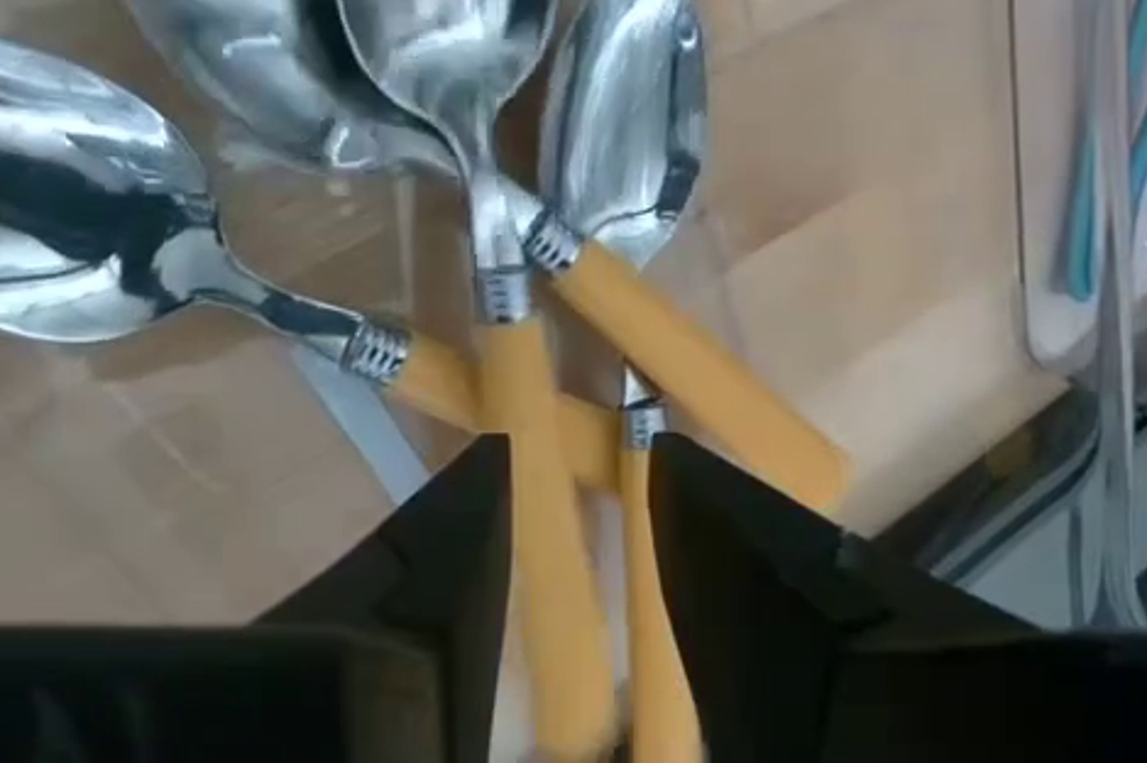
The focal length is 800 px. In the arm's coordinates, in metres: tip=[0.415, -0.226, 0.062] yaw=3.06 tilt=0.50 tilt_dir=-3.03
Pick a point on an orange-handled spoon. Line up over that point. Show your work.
Orange-handled spoon: at (534, 434)
Spot straight below the gripper: (432, 362)
Gap right in the image ≈ 0.015 m
Gap up in the image ≈ -0.012 m
Image right, in the arm's axes = (cos(yaw), sin(yaw)) = (cos(3.06), sin(3.06)) = (-0.997, 0.082)
Image up, in the arm's axes = (-sin(yaw), cos(yaw)) = (-0.082, -0.997)
Move = gap right × image right + gap up × image up = 0.015 × (-0.997, 0.082) + (-0.012) × (-0.082, -0.997) = (-0.014, 0.013) m
New position = tip + move = (0.415, -0.226) + (-0.014, 0.013) = (0.401, -0.213) m
Length of the move = √((-0.014)² + 0.013²) = 0.019 m
Lined up before moving (within 0.02 m)? 0.019 < 0.02, so yes
